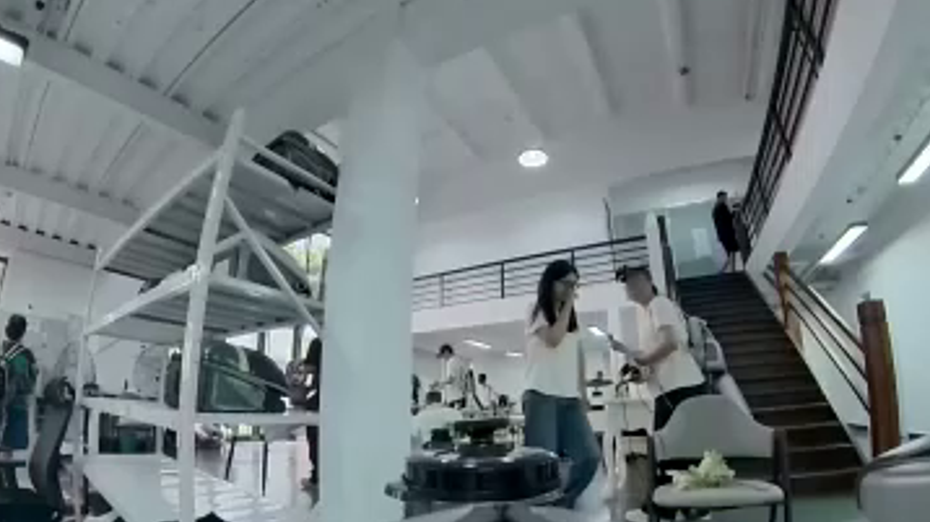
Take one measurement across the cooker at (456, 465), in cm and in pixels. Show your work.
True span: about 22.8 cm
Edges: (404, 470), (554, 456)
Apparent span = sqrt((554 - 404)^2 + (470 - 456)^2) = 151 px
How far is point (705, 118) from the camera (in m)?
6.12
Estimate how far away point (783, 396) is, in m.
3.12
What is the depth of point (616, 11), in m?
4.64
